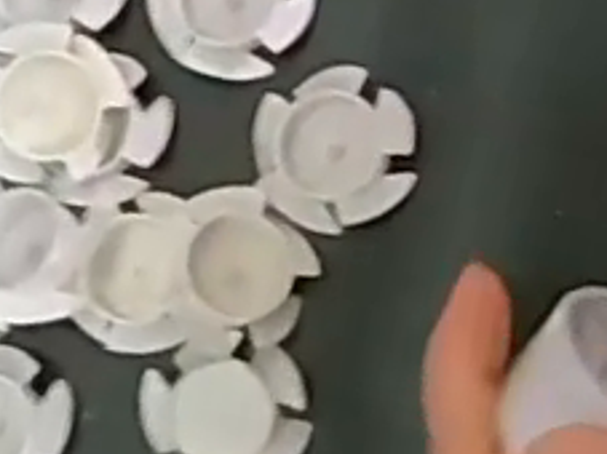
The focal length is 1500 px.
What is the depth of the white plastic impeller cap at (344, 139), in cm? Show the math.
Opposite edges: (335, 65), (335, 234)
Real size ~ 4.4 cm
Size in pixels = 234 - 65 = 169 px
Distance from the camera = focal length * real size / size in pixels = 1500 * 4.4 / 169 = 39.1 cm
